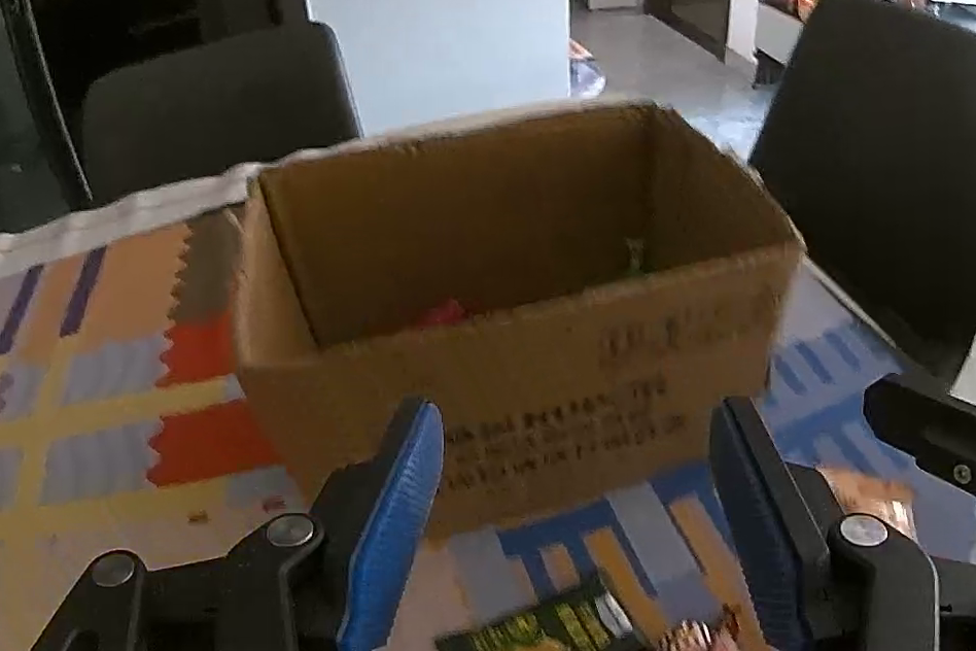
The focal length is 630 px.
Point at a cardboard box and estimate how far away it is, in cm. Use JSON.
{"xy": [580, 378], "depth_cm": 25.0}
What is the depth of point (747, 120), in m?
2.38
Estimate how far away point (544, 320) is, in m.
0.22
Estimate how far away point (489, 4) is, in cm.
136.5
